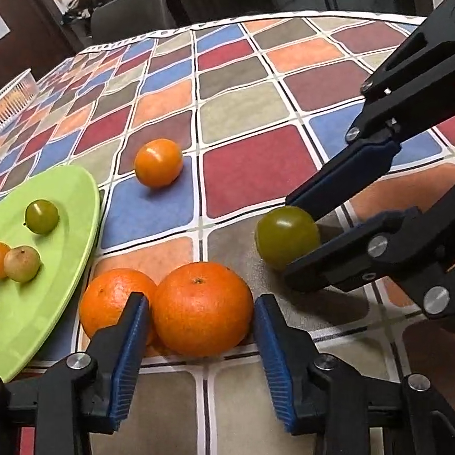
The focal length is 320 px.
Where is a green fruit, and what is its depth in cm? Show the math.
Location: (287, 237)
Edges: (258, 252), (311, 217)
Apparent span = √((311 - 258)² + (252 - 217)²) = 64 px
Physical span ≈ 2.6 cm
Depth = focal length · physical span / apparent span = 320 · 2.6 / 64 = 13.0 cm
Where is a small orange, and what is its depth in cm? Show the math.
Location: (159, 162)
Edges: (134, 169), (183, 157)
Apparent span = √((183 - 134)² + (169 - 157)²) = 50 px
Physical span ≈ 3.3 cm
Depth = focal length · physical span / apparent span = 320 · 3.3 / 50 = 21.1 cm
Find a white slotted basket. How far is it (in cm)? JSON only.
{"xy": [1, 108], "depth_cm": 65.4}
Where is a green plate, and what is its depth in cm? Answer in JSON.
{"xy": [58, 278], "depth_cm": 18.5}
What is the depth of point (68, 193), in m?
0.24
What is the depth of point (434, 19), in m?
0.09
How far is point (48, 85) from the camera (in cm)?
77.3
